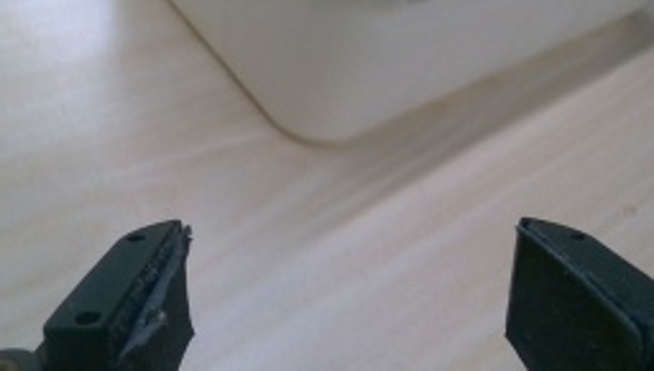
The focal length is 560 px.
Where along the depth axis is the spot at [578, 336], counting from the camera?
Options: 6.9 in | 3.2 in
3.2 in
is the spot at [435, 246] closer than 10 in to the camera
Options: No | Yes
Yes
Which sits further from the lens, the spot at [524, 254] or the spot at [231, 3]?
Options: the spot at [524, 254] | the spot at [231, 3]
the spot at [231, 3]
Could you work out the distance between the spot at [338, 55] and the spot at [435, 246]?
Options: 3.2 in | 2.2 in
3.2 in
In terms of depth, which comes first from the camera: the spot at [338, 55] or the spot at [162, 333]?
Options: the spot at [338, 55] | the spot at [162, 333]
the spot at [162, 333]
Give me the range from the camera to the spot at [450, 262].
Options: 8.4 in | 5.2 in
8.4 in
